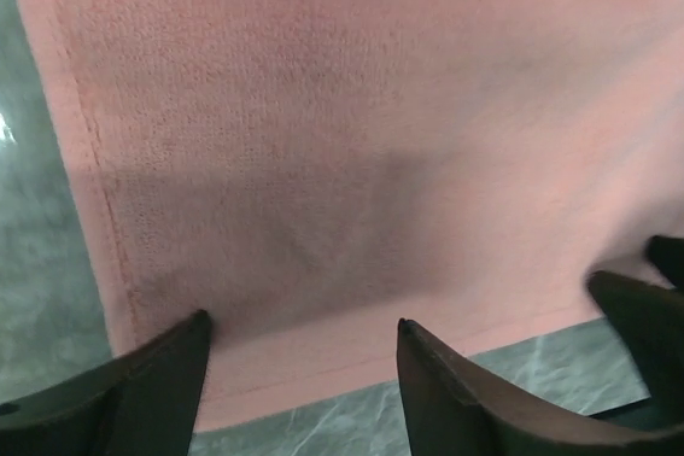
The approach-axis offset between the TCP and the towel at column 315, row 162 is 2.8 cm.
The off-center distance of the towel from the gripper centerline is 0.4 cm to the right.
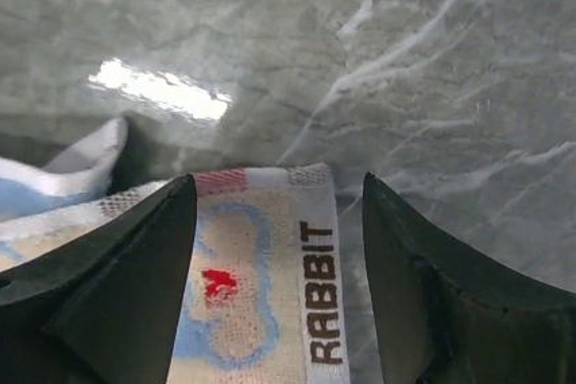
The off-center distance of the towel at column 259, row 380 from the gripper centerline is 0.5 cm to the left.
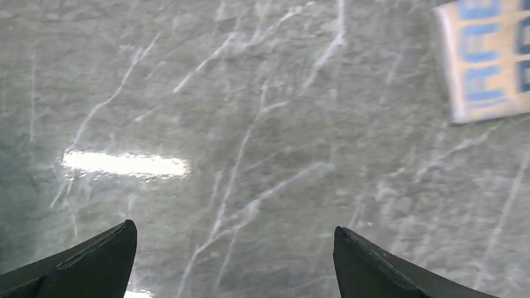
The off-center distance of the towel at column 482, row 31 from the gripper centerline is 24.7 cm to the right.
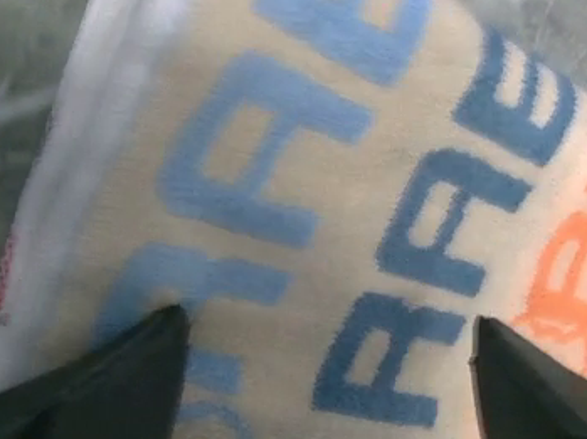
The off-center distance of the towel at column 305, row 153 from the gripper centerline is 0.5 cm to the left.
